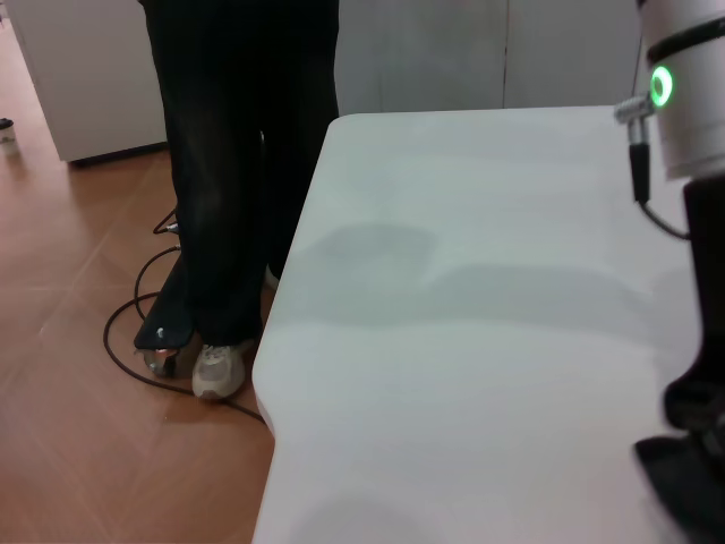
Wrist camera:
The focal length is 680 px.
**Question:** Calculate the distance from the surface at 178,107 to the surface at 479,130.
**Answer:** Approximately 713 mm.

**Question:** Would you say the surface at 40,494 or the surface at 465,343 is farther from the camera?
**Answer:** It's the surface at 40,494.

**Question:** Checking: how far is the surface at 178,107 from my camera right now?
**Answer:** It's roughly 1183 mm from the lens.

**Question:** Tell me by how much the surface at 479,130 is farther from the camera than the surface at 340,314.
**Answer:** 201 mm, approximately.

